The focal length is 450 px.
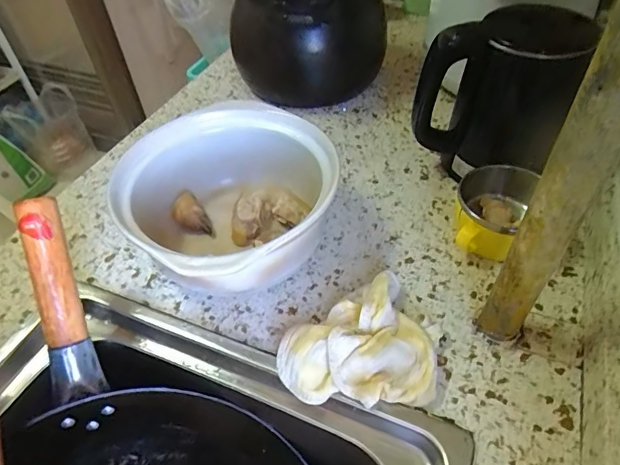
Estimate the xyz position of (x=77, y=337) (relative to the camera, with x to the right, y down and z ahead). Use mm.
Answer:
(-189, 86, 367)

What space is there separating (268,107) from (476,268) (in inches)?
10.72

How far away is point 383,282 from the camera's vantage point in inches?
15.72

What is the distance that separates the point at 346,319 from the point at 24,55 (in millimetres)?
1803

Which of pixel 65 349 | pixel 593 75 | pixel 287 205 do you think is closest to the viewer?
pixel 593 75

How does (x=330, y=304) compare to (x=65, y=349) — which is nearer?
(x=65, y=349)

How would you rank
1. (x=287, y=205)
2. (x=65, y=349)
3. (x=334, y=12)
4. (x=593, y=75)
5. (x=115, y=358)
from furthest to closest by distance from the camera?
(x=334, y=12) > (x=287, y=205) > (x=115, y=358) > (x=65, y=349) > (x=593, y=75)

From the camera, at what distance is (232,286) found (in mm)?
392

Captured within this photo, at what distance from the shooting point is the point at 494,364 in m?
0.374

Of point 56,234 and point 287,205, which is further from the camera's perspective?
point 287,205

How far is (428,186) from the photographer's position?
0.528m

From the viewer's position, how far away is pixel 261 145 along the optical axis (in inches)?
18.91

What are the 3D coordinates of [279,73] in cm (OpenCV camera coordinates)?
(-4.2, -21.8, 61.4)

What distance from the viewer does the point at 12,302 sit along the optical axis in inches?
17.46

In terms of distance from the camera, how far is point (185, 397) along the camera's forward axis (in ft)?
1.338

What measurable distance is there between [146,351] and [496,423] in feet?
0.992

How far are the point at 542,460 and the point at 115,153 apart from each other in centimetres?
57.4

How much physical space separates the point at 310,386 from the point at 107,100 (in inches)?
63.03

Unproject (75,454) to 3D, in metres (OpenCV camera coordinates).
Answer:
(-0.213, 0.202, 0.410)

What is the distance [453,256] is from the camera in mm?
452

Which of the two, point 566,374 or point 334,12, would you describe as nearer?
point 566,374

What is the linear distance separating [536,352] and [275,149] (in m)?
0.315

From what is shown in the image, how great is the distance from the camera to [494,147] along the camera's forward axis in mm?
567
